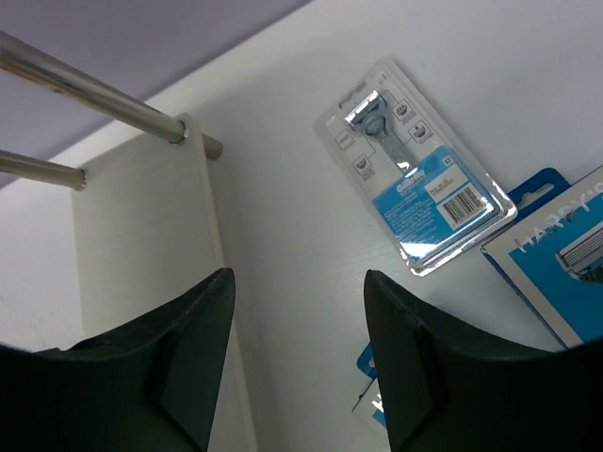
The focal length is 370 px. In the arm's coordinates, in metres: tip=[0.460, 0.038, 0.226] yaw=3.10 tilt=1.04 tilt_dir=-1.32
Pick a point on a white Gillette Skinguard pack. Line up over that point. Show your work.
White Gillette Skinguard pack: at (438, 201)
Spot straight below the gripper: (398, 268)
Error right in the image ~ 0.040 m
Error up in the image ~ 0.056 m
Image right, in the arm's axes = (cos(yaw), sin(yaw)) = (cos(3.10), sin(3.10)) = (-0.999, 0.042)
Image up, in the arm's axes = (-sin(yaw), cos(yaw)) = (-0.042, -0.999)
Move = error right * image right + error up * image up = 0.040 * (-0.999, 0.042) + 0.056 * (-0.042, -0.999) = (-0.042, -0.054) m
Goal = tip + move = (0.460, 0.038) + (-0.042, -0.054) = (0.418, -0.016) m
Distance to move = sqrt((-0.042)**2 + (-0.054)**2) = 0.068 m
Lined up before the move (within 0.02 m)? 0.068 >= 0.02, so no
